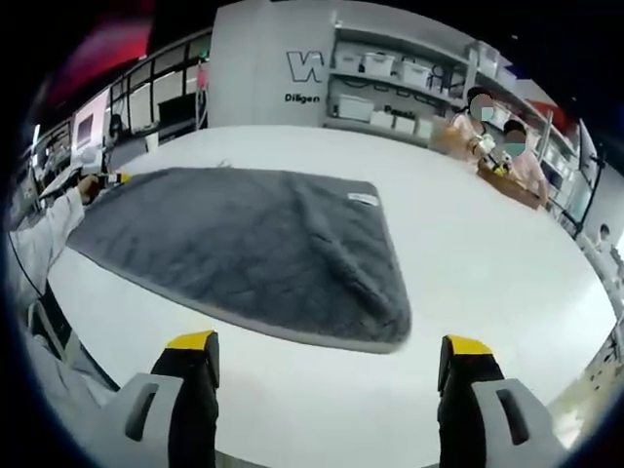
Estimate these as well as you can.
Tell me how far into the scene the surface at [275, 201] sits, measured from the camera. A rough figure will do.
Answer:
31 cm
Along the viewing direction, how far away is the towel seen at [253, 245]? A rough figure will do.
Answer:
23 cm
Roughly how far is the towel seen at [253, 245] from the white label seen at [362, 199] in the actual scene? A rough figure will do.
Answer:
20 cm
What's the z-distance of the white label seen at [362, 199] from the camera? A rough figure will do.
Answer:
34 cm
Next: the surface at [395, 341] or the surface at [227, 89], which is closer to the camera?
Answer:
the surface at [395, 341]
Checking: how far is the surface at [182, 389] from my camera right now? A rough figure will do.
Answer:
5 cm
